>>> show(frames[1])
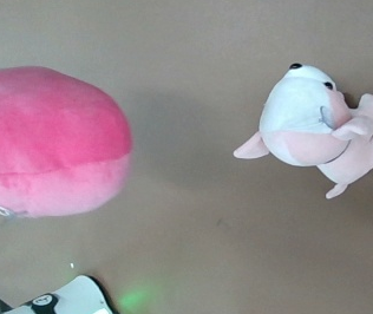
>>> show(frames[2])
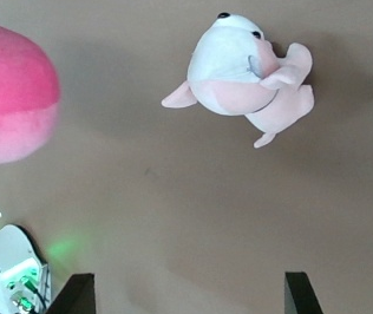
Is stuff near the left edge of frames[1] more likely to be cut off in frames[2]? Yes
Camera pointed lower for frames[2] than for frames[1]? Yes
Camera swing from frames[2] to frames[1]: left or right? Left
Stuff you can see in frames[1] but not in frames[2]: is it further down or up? Up
